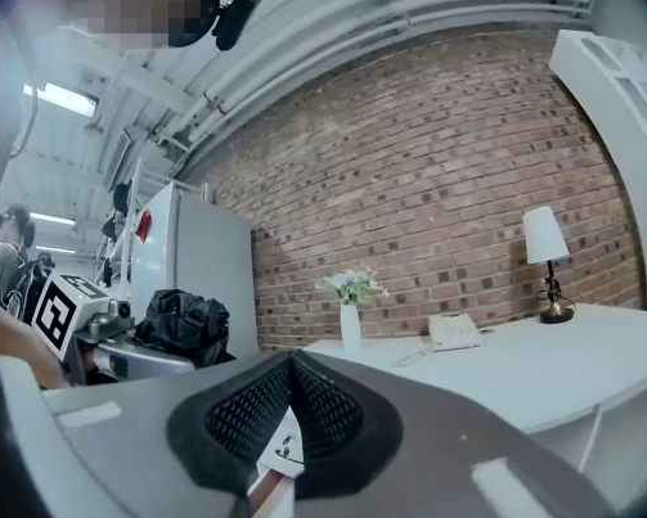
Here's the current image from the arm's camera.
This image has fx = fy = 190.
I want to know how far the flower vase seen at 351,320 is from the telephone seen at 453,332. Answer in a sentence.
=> The real-world distance between the flower vase seen at 351,320 and the telephone seen at 453,332 is approximately 366mm.
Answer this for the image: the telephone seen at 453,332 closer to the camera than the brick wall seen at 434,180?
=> Yes.
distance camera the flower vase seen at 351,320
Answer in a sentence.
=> The flower vase seen at 351,320 has a depth from the camera of 731mm.
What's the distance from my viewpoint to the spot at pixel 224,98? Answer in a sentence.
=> The camera is separated from the spot at pixel 224,98 by 1230mm.
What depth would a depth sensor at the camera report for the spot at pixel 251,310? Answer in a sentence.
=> The camera sees the spot at pixel 251,310 at a depth of 1048mm.
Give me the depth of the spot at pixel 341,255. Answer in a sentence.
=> The camera is separated from the spot at pixel 341,255 by 971mm.
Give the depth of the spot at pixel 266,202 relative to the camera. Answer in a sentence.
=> The estimated depth of the spot at pixel 266,202 from the camera is 1213mm.
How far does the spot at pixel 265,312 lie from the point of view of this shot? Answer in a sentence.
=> Seen from the camera, the spot at pixel 265,312 lies at a depth of 1131mm.
